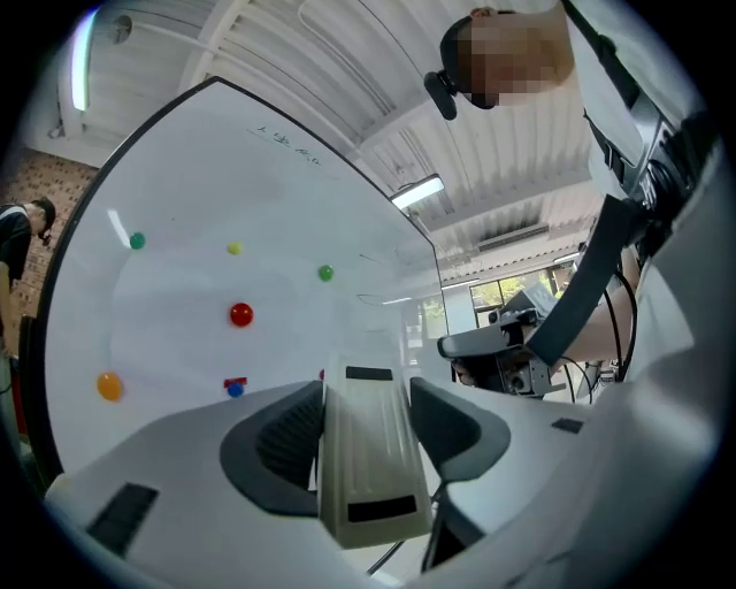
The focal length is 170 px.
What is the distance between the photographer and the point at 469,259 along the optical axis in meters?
3.338

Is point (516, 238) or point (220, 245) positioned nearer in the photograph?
point (220, 245)

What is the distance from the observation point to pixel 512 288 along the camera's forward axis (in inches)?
168.14

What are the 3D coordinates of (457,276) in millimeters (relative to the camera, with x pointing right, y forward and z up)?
(2935, 5192, 477)

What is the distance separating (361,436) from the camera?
0.074 metres

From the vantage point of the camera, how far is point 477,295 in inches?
195.82

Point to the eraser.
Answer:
[368, 459]

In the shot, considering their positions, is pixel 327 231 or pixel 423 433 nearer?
pixel 423 433

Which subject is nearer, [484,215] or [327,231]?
[327,231]

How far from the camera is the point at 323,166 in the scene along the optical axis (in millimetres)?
395

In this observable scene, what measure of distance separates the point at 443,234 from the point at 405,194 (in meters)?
1.670

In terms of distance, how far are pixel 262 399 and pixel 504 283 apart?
611.6 cm

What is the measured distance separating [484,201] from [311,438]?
2931 mm

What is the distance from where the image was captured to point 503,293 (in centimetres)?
444.4

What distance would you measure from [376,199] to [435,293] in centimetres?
52.0

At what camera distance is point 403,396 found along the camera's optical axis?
0.092 meters

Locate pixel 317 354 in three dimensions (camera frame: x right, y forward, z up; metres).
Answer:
(-0.080, 0.274, -0.106)

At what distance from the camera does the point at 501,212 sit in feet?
7.405

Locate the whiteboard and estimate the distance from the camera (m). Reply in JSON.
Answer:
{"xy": [230, 207], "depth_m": 0.205}
